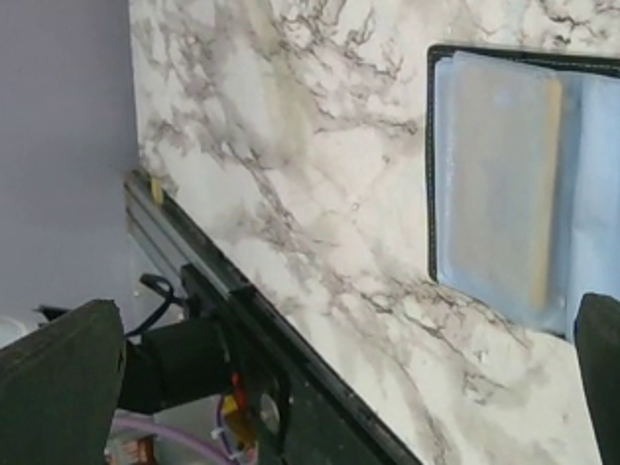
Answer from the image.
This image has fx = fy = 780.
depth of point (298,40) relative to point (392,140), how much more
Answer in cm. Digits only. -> 6.7
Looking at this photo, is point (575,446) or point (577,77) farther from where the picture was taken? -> point (575,446)
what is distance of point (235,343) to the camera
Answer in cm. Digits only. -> 60.2
